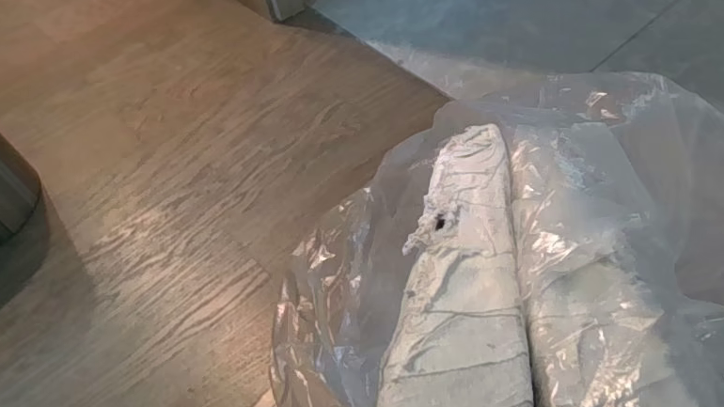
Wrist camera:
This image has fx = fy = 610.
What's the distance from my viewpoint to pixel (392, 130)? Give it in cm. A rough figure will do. around 106cm
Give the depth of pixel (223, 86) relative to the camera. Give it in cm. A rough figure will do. around 120cm
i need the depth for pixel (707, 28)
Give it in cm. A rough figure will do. around 113cm
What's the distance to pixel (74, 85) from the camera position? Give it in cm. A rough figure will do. around 126cm
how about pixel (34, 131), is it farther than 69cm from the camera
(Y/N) Y
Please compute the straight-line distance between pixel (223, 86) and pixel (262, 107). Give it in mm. around 108mm
